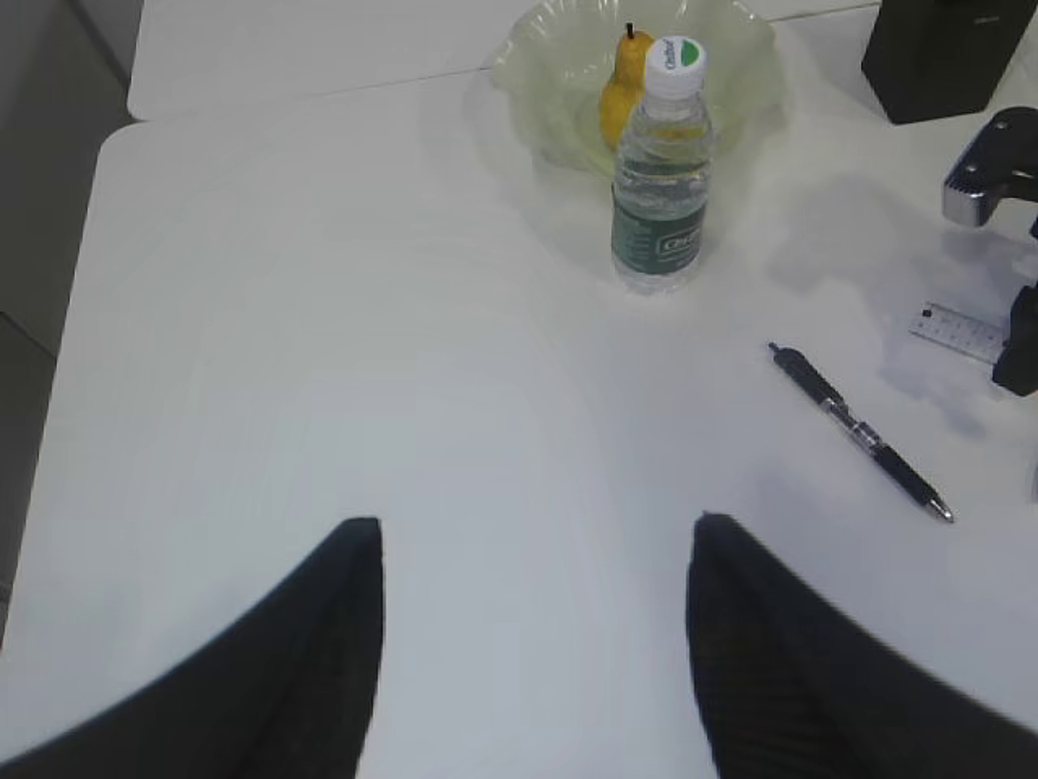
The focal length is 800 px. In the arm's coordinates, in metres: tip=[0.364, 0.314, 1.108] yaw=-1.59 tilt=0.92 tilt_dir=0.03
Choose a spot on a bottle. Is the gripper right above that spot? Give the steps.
Bottle: at (665, 150)
Spot straight below the gripper: (567, 772)
Offset right in the image ≈ 0.063 m
Offset up in the image ≈ 0.302 m
Image right, in the arm's axes = (cos(yaw), sin(yaw)) = (cos(-1.59), sin(-1.59)) = (-0.019, -1.000)
Image up, in the arm's axes = (-sin(yaw), cos(yaw)) = (1.000, -0.019)
Move = offset right × image right + offset up × image up = 0.063 × (-0.019, -1.000) + 0.302 × (1.000, -0.019) = (0.301, -0.069) m
Target = tip + move = (0.364, 0.314) + (0.301, -0.069) = (0.665, 0.245) m
Length of the move = √(0.301² + (-0.069)²) = 0.309 m
Lined up (within 0.02 m)? 0.309 ≥ 0.02, so no
